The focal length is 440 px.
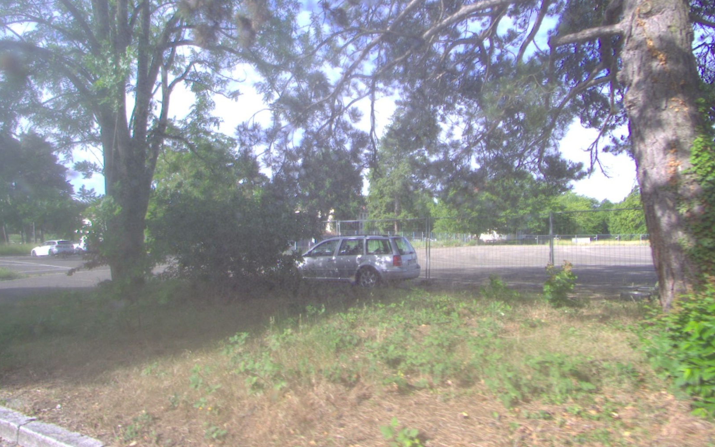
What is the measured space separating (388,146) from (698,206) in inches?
286

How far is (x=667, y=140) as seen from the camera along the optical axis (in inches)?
196

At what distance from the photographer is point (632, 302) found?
309 inches

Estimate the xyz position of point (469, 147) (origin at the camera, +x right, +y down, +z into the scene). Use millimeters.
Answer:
(3138, -2059, 12498)

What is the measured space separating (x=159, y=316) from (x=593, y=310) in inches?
294

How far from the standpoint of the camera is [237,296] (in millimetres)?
8939

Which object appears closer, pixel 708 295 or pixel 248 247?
pixel 708 295

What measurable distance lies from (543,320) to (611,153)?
760 centimetres

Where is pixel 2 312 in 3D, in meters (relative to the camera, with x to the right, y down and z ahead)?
(-5.99, 1.44, 7.05)

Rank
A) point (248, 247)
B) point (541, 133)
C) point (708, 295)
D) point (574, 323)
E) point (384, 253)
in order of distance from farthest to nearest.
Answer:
point (384, 253) > point (541, 133) > point (248, 247) > point (574, 323) > point (708, 295)

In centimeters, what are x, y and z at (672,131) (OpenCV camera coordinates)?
(347, -97, 499)

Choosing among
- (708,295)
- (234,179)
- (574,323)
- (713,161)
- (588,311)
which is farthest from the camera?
(234,179)

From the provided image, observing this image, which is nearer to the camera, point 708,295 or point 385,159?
point 708,295

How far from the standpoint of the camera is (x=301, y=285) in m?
9.75

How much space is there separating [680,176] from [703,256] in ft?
2.76

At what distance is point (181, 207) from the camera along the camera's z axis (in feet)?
26.5

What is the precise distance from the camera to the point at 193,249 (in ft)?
26.5

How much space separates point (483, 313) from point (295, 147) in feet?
17.8

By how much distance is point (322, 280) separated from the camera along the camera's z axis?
11.6 m

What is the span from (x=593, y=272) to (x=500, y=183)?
25.3ft

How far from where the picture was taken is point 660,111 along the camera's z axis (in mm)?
5152

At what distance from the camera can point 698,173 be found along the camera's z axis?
474 centimetres

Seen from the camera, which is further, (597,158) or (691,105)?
(597,158)
